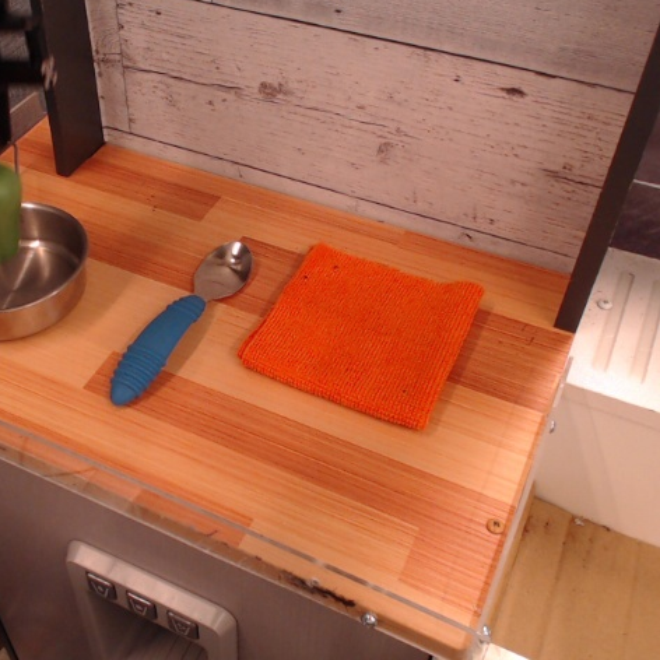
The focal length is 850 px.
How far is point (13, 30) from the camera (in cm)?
37.7
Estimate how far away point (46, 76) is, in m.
0.394
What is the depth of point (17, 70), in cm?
39.2
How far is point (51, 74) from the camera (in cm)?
39.7
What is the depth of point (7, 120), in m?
0.430
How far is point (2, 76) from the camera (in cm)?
39.7
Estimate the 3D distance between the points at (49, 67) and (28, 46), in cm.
1.4
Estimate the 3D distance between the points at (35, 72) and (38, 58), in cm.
0.7
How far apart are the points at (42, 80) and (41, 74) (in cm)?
0.3
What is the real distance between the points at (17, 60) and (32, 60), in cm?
1.2
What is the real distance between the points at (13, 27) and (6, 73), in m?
0.024
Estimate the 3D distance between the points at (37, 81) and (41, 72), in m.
0.005
